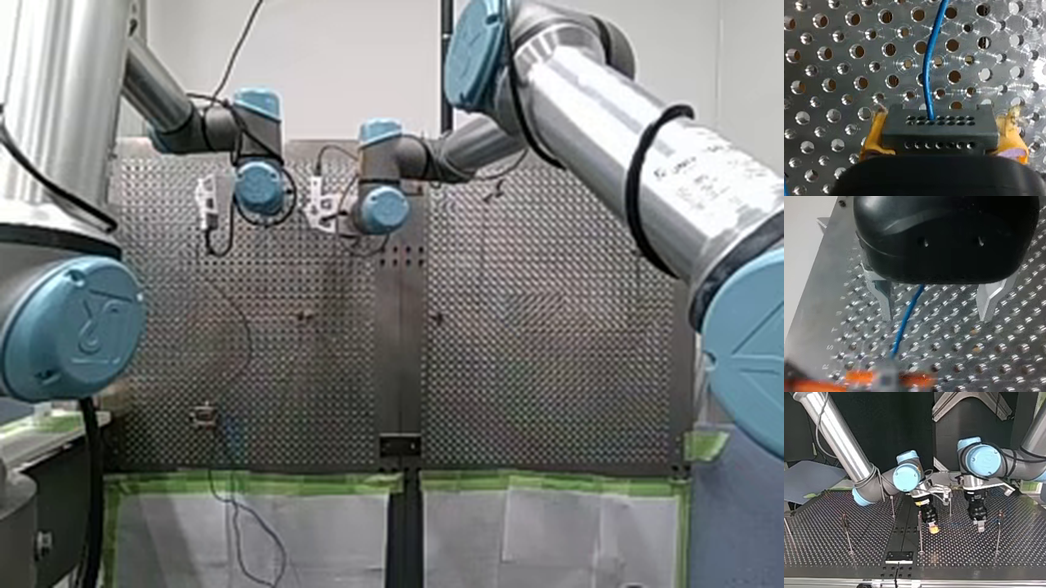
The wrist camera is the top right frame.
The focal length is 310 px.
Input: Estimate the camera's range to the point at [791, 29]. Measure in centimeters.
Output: Approximately 20.2 centimeters.
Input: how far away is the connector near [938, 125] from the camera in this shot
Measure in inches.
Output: Estimated at 4.5 inches.
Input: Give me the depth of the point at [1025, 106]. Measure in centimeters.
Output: Estimated at 19.9 centimeters.
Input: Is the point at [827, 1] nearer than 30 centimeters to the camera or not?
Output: yep
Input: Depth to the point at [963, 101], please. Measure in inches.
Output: About 7.9 inches.
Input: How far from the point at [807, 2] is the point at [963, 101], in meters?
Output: 0.114 meters or so.
